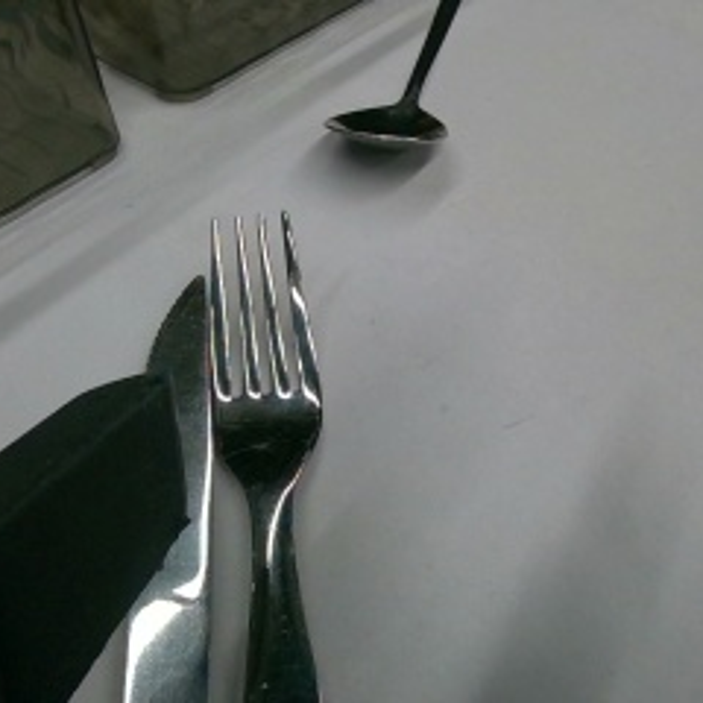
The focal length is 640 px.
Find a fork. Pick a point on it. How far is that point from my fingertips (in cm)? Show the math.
Where the fingertips would meet: at (487, 393), depth ≈ 11.4 cm
Fork: at (268, 388), depth ≈ 14.2 cm
Ahead = object depth - fingertip depth = 14.2 - 11.4 = 2.8 cm
Right of the fingertips ≈ -4.6 cm
Down from the fingertips ≈ 0.1 cm
Total distance = √(ahead² + right² + down²) = √(2.8² + (-4.6)² + 0.1²) = 5.4 cm
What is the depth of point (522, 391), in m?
0.151
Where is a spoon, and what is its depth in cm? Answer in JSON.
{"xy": [396, 124], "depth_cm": 19.3}
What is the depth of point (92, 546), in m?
0.063
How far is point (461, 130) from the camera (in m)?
0.212
